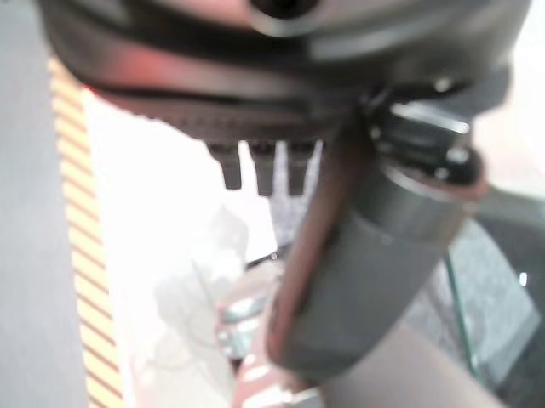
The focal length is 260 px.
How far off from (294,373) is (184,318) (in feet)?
1.971

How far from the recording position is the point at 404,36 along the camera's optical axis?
3.8cm

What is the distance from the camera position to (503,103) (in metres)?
0.052

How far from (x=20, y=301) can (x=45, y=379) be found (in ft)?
0.629

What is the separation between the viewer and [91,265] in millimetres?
621

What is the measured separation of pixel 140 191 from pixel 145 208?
4.5 cm

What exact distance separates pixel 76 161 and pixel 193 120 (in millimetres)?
770

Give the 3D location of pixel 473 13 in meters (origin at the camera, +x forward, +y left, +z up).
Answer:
(0.038, -0.028, 0.030)

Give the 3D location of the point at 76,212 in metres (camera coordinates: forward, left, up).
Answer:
(0.629, 0.510, 0.005)

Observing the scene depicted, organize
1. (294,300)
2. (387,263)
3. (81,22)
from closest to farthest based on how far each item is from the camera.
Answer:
1. (81,22)
2. (387,263)
3. (294,300)

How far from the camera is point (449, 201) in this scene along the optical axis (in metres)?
0.051

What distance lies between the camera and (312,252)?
0.233 feet

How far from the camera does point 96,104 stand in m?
0.654

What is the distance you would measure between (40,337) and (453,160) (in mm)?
868

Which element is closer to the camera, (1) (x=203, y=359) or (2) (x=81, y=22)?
(2) (x=81, y=22)

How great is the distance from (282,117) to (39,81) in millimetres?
908

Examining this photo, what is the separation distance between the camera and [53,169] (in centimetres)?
62.9

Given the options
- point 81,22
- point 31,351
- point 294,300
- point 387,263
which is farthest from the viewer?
point 31,351

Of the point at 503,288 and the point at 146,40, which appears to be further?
the point at 503,288

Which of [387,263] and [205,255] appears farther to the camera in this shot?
[205,255]

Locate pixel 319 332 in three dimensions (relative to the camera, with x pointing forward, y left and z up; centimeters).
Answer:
(8.4, -1.1, -3.9)

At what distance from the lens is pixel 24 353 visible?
590mm

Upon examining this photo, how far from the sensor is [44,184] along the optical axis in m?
0.624
